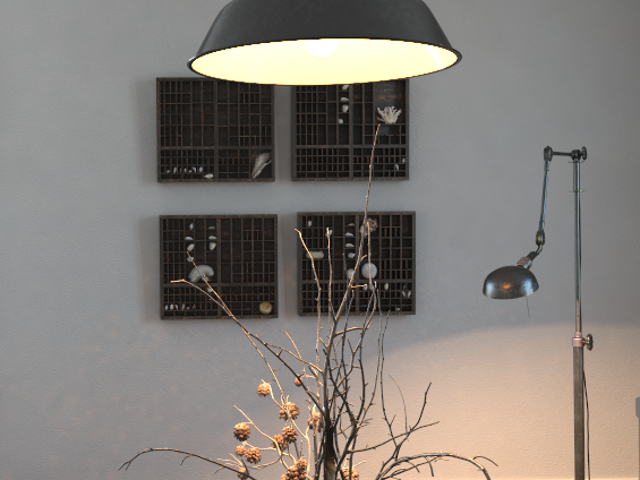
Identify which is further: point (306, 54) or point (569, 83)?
point (569, 83)

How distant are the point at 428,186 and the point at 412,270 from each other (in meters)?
0.35

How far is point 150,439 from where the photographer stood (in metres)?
3.97

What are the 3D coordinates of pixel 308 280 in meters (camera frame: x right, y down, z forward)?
(-0.05, 0.16, 4.00)

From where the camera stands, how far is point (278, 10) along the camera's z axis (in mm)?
1672

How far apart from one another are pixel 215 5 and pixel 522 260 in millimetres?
1781

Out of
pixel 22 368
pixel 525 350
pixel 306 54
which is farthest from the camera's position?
pixel 525 350

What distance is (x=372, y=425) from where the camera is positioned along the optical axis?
410 centimetres

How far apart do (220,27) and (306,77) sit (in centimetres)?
39

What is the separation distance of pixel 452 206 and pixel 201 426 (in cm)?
135

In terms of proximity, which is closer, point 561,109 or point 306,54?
point 306,54

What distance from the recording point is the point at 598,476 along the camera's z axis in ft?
13.9

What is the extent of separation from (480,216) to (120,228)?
146 centimetres

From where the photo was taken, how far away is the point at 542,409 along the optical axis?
4191mm

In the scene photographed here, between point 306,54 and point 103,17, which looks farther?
point 103,17

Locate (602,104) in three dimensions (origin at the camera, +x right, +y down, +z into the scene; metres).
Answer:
(1.14, -0.55, 4.22)

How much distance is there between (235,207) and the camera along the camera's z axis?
4.02 meters

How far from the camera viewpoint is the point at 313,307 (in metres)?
4.00

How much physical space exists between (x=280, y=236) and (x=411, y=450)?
1.02 m

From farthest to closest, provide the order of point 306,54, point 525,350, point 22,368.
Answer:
point 525,350, point 22,368, point 306,54

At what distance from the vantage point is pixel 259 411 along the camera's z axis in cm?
404

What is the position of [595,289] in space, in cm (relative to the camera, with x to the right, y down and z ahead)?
(111, 20, 422)

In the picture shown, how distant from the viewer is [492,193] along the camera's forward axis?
164 inches
